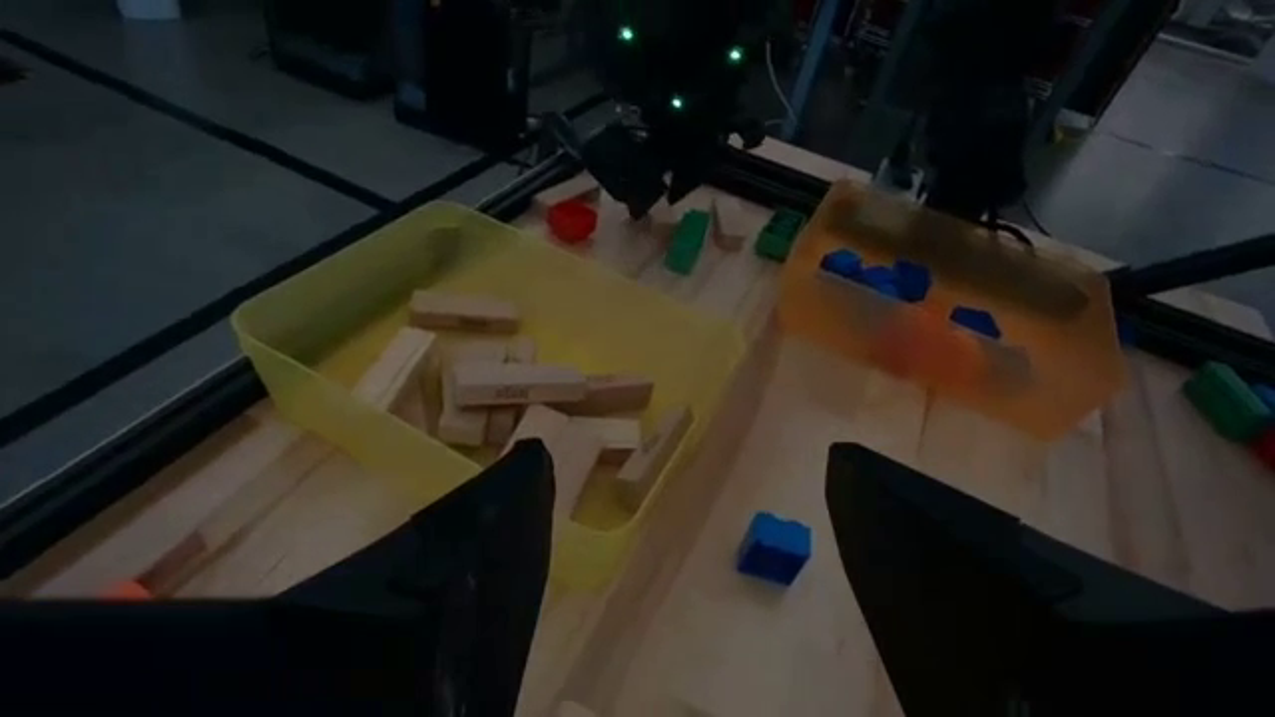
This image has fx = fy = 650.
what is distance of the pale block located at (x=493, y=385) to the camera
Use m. Around 0.382 metres.
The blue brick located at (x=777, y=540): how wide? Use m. 0.035 metres
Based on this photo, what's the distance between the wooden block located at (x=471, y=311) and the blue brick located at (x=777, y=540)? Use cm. Around 26.5 centimetres, point to point.
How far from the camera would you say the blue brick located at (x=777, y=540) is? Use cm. Roughly 34.6 centimetres.
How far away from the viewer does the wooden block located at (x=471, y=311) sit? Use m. Around 0.465 metres.
